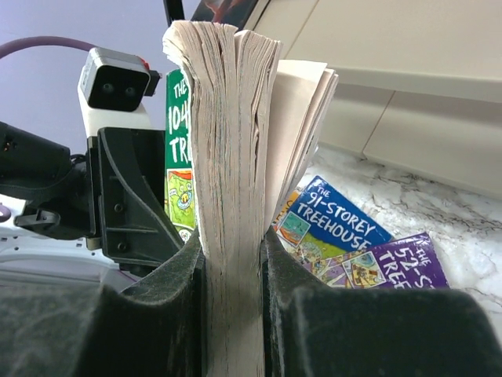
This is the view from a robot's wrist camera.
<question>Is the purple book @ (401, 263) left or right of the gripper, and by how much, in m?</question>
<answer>0.177 m to the right, approximately.</answer>
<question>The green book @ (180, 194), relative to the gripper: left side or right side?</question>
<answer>The answer is left.</answer>
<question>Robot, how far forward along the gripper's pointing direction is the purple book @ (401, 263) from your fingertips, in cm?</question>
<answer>Looks like 8.1 cm.</answer>
